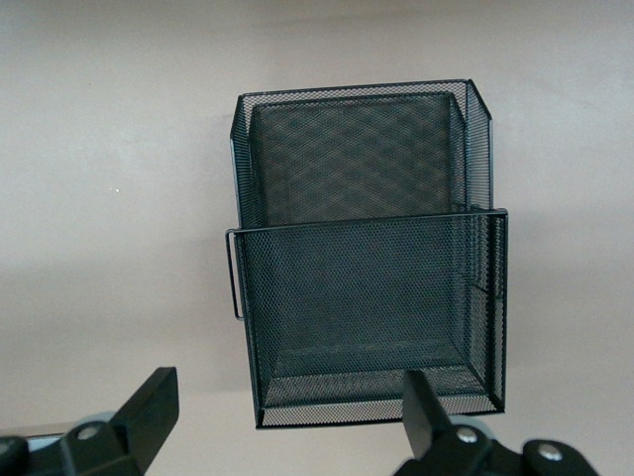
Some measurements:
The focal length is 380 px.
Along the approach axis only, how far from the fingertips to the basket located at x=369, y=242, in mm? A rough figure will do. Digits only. 335
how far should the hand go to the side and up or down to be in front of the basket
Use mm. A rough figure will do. right: 78, then up: 17
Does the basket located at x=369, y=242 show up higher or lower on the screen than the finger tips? higher
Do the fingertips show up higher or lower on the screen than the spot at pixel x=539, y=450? higher
